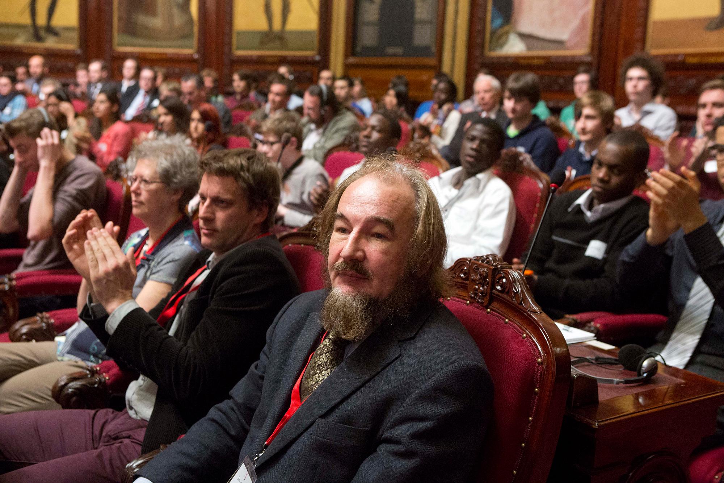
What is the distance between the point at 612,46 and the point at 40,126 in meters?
6.29

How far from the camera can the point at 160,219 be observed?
89.8 inches

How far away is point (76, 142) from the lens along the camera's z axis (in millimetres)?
4840

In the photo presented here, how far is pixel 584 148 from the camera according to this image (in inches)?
153

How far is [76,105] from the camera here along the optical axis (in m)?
8.66

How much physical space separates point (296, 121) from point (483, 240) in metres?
1.39

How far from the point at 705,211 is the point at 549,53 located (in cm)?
599

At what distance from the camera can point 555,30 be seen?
7633 mm

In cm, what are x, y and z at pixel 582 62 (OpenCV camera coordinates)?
(259, -209, 746)

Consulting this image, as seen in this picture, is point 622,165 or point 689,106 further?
point 689,106

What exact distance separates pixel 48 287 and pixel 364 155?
1.82 m

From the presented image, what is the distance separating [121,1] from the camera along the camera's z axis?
37.0 feet

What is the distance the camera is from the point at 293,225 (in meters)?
3.56

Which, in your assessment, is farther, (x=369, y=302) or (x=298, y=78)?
(x=298, y=78)

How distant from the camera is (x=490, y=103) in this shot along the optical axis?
520 cm

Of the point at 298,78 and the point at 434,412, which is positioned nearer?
the point at 434,412

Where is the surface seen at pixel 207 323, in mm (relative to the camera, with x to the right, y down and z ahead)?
(-403, 213, 1664)

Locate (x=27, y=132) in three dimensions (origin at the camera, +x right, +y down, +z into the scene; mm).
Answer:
(-1624, -529, 3090)

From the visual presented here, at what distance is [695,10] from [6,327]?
6.59 metres

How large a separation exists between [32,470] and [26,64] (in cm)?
1185

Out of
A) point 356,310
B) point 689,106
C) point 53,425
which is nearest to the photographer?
point 356,310

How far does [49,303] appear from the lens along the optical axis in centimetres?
285

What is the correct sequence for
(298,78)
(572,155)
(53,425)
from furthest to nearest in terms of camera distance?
(298,78) > (572,155) > (53,425)
